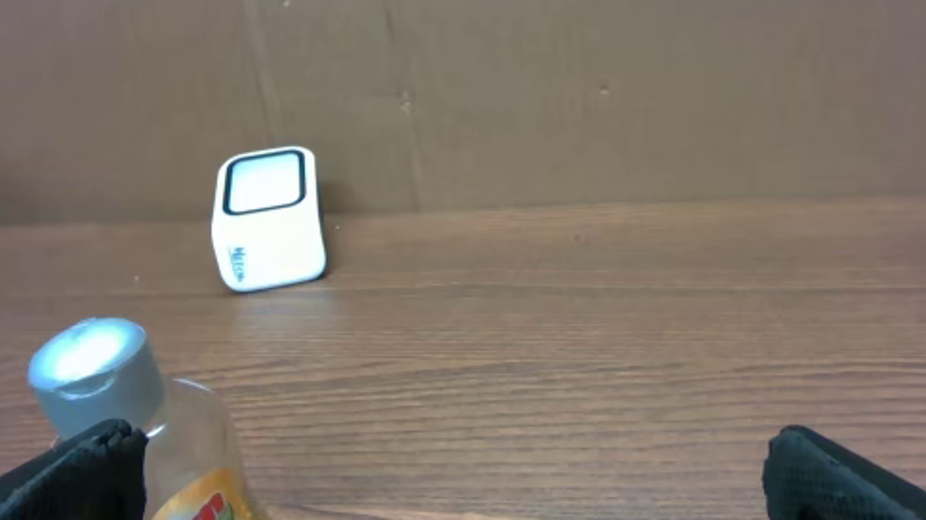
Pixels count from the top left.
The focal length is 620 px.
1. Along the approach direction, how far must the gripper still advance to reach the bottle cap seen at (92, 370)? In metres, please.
0.074
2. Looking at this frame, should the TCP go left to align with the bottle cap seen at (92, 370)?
Yes.
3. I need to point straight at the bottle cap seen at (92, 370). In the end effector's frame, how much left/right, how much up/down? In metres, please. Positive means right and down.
(-0.112, 0.042)
